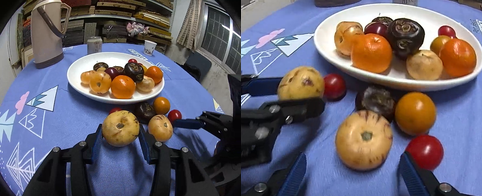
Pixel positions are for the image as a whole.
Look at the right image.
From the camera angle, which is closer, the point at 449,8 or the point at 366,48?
the point at 366,48

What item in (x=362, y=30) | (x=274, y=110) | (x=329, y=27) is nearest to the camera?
(x=274, y=110)

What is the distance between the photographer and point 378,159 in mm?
117

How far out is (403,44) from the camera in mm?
170

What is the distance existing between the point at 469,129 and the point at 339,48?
0.605ft

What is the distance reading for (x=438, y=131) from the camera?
0.15 metres

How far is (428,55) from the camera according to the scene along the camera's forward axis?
17.1cm

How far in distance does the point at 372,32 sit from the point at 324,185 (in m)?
0.18

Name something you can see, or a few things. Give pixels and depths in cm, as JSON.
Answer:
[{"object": "red tomato", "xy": [425, 152], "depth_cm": 11.1}, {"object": "dark fruit", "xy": [375, 100], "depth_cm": 15.5}, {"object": "striped yellow fruit", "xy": [364, 140], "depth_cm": 11.9}]

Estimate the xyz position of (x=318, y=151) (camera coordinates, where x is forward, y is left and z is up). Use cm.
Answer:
(14.4, 3.9, -4.9)

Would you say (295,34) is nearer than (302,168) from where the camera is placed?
No

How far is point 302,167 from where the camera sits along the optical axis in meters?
0.10

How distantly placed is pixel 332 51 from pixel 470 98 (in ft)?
0.65

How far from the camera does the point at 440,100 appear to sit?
0.18m

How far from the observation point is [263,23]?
1.349ft

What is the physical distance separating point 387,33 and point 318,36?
0.10m

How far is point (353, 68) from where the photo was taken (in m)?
0.16

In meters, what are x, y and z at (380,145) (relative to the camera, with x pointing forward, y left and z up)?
(0.119, -0.014, -0.034)
